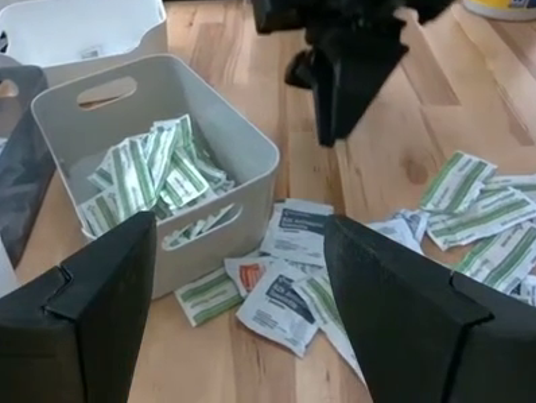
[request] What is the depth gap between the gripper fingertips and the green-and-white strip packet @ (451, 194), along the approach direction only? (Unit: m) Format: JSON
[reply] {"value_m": 0.226}
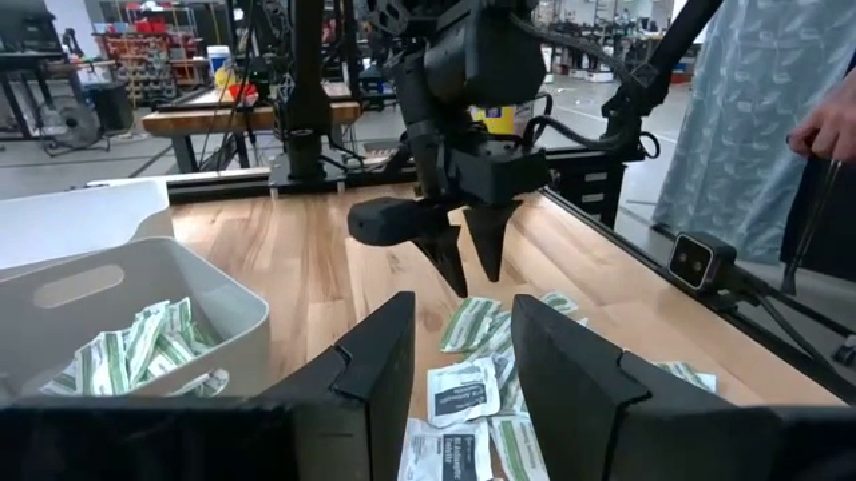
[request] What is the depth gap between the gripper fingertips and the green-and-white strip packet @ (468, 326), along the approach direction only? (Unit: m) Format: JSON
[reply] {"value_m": 0.233}
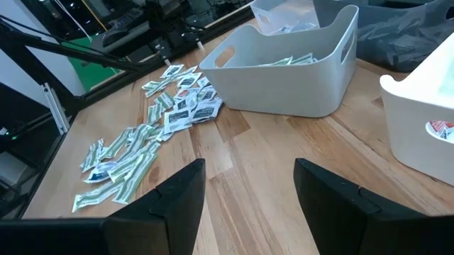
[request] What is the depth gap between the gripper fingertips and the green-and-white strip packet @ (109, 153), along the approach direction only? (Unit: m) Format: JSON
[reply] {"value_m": 0.279}
